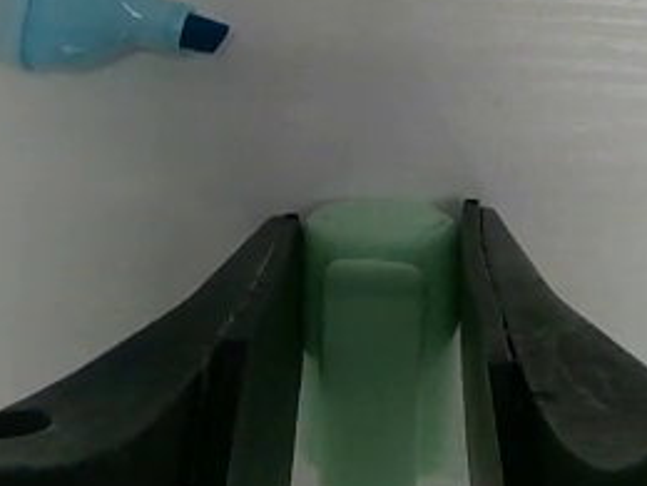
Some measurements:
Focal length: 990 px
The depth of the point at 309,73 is 0.14 m.
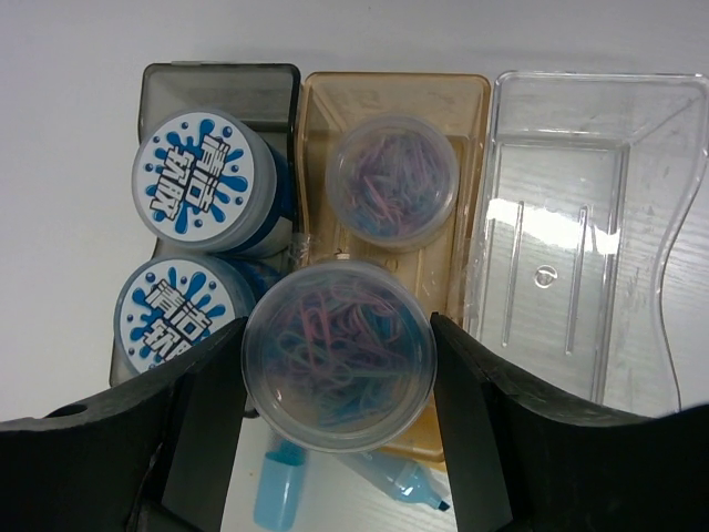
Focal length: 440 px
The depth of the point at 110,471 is 0.06 m.
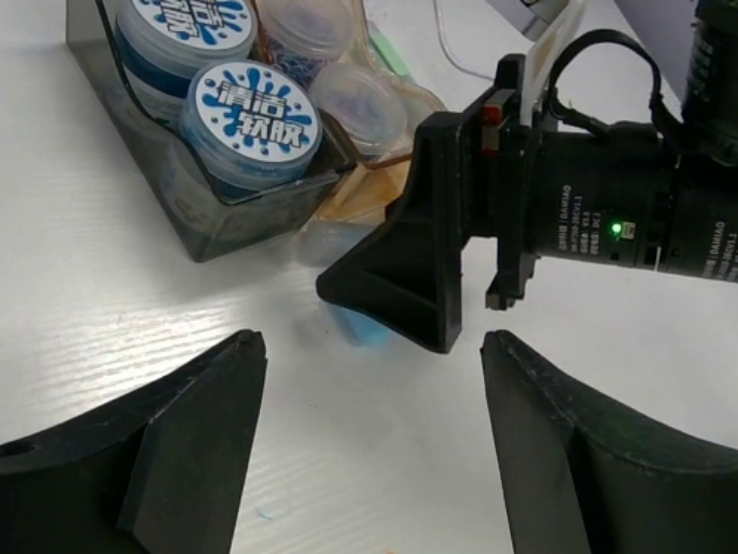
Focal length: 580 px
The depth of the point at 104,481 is 0.07 m.
